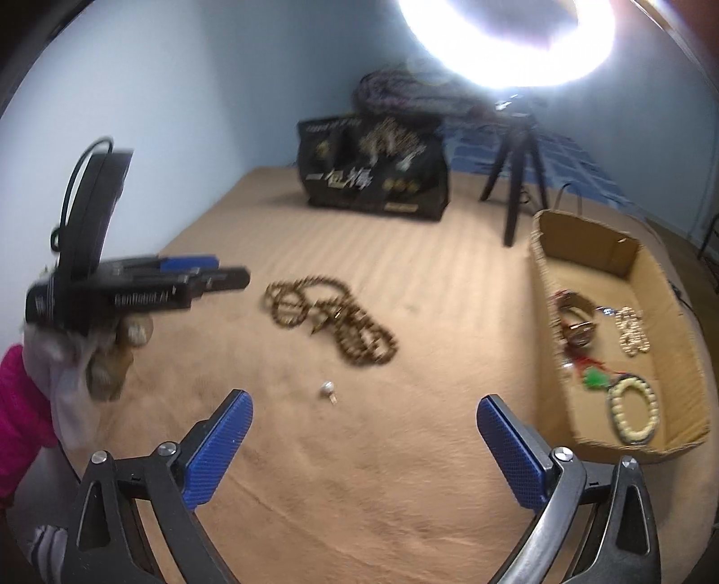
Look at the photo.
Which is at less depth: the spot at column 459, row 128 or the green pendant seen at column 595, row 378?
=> The green pendant seen at column 595, row 378.
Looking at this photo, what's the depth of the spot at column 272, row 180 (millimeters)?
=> 574mm.
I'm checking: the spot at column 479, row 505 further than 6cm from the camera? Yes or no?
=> Yes.
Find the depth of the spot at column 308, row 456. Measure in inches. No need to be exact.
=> 7in.
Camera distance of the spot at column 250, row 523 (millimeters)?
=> 148mm.
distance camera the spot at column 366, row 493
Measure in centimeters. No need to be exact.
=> 16cm.
